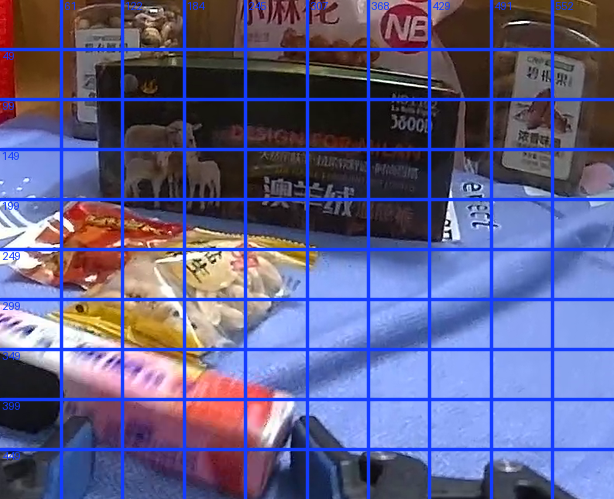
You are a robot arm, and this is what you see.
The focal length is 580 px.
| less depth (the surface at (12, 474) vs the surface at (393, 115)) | surface at (12, 474) |
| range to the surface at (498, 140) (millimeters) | 443 |
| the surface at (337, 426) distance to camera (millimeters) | 168 |
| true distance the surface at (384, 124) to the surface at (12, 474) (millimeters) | 244 |
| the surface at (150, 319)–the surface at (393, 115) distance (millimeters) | 164 |
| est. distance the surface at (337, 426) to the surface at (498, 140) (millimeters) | 341 |
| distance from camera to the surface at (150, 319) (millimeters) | 187 |
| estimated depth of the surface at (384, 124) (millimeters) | 286 |
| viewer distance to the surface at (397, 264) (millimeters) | 277 |
